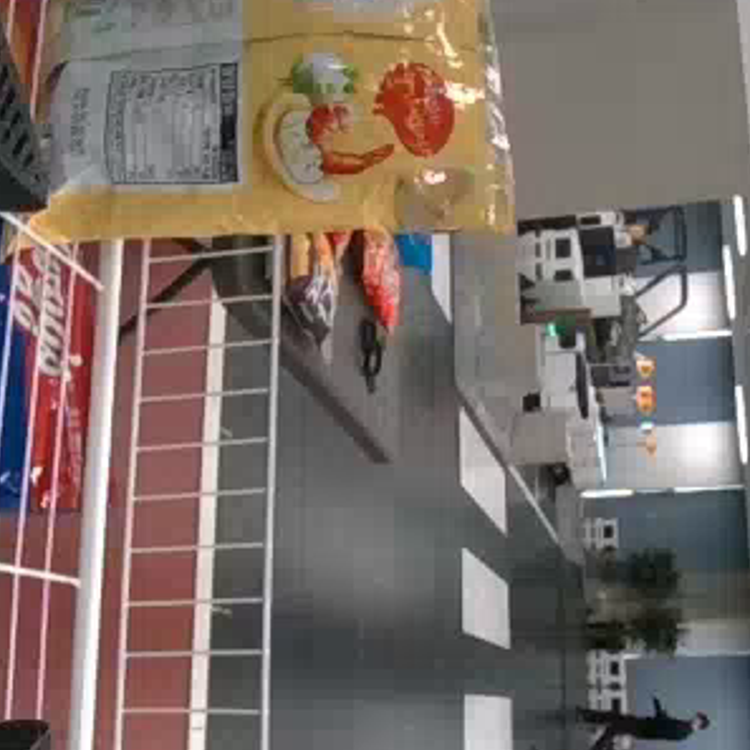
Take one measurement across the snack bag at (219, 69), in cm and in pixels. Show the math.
Physical size: about 21.2 cm
Edges: (46, 73), (493, 65)
Apparent size = sqrt((493 - 46)^2 + (73 - 65)^2) = 447 px
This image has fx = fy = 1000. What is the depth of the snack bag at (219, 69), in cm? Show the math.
Distance from the camera = focal length * physical size / apparent size = 1000 * 21.2 / 447 = 47.4 cm
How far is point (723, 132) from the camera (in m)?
2.166
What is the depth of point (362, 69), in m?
0.448
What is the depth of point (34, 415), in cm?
50.5
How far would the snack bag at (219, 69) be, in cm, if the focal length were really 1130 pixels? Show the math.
Distance from the camera = focal length * physical size / apparent size = 1130 * 21.2 / 447 = 53.6 cm
